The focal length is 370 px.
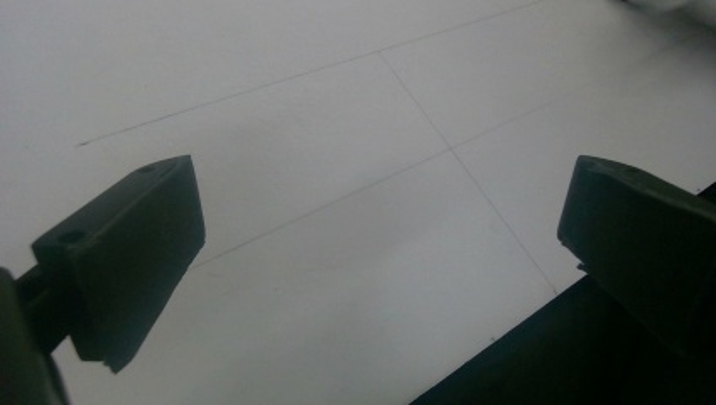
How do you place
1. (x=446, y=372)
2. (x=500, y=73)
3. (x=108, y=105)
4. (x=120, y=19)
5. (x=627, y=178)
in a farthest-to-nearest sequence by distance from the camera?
(x=500, y=73)
(x=120, y=19)
(x=108, y=105)
(x=446, y=372)
(x=627, y=178)

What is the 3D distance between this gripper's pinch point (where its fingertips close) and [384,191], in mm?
112

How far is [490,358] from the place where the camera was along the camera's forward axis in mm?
187

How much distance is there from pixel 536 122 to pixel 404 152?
107mm

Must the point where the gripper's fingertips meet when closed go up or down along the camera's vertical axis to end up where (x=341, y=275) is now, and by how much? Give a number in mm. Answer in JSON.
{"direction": "down", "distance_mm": 43}

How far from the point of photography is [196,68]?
0.768 ft

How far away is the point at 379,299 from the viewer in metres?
0.191

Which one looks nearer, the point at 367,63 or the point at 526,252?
the point at 526,252

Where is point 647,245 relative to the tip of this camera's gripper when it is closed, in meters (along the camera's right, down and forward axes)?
(0.052, 0.013, -0.037)

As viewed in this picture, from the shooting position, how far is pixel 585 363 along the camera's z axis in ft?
0.639

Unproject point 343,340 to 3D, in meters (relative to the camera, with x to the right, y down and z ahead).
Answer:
(-0.007, 0.067, 0.179)

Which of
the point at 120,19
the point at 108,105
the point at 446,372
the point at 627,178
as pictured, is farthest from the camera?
the point at 120,19

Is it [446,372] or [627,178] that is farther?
[446,372]

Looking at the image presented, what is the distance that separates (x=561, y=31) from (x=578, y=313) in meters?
0.241

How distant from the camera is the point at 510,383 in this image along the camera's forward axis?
0.183 meters

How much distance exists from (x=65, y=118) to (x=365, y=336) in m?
0.203

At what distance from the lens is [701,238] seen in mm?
62

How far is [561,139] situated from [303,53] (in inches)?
7.60

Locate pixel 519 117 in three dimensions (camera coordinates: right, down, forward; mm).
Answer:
(116, -62, 263)

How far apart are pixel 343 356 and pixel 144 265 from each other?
0.130m

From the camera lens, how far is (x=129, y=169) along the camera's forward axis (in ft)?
0.644

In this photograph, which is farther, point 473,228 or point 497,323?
point 473,228

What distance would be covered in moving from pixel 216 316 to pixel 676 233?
0.172m

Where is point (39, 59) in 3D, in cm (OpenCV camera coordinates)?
(-19.0, -8.5, 21.7)

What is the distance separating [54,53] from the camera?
22.1 centimetres

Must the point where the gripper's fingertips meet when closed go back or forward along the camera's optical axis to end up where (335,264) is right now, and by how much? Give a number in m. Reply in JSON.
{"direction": "forward", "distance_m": 0.087}

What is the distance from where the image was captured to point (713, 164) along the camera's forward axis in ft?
0.903
